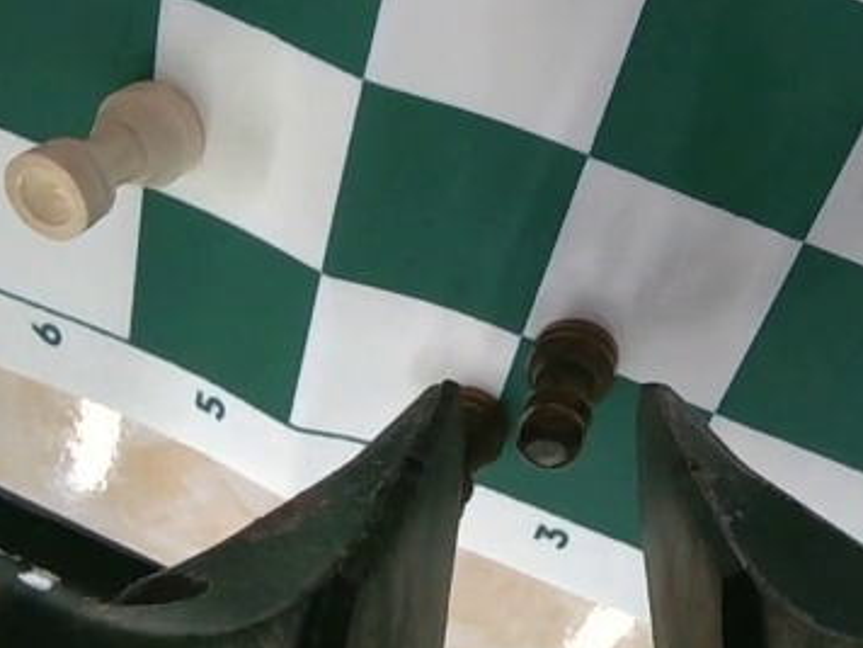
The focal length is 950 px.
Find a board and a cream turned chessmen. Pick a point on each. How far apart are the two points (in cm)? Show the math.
Board: pixel (561, 1), depth ~ 14.0 cm
Cream turned chessmen: pixel (146, 139), depth ~ 15.2 cm
Difference in the image plane ~ 6.9 cm
Depth difference = 15.2 - 14.0 = 1.2 cm
Straight-line distance = sqrt(difference in the image plane**2 + depth difference**2) = sqrt(6.9**2 + 1.2**2) = 7.0 cm
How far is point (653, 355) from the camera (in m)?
0.167
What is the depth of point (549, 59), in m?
0.145
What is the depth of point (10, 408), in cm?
20.6
